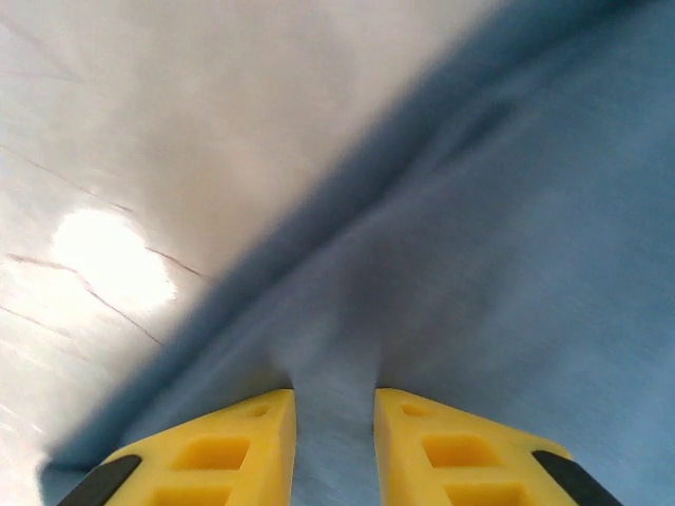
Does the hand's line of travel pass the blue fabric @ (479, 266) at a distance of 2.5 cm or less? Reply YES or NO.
NO
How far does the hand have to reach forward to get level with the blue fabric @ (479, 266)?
1.2 cm
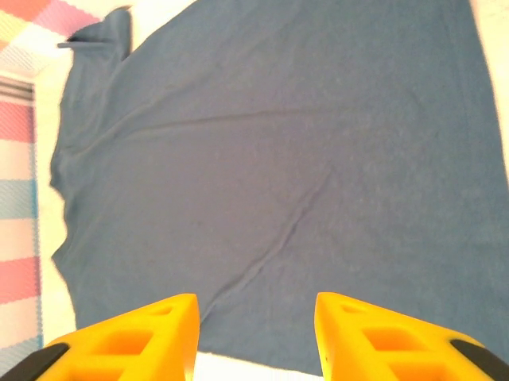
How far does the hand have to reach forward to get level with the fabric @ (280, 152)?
24.2 cm
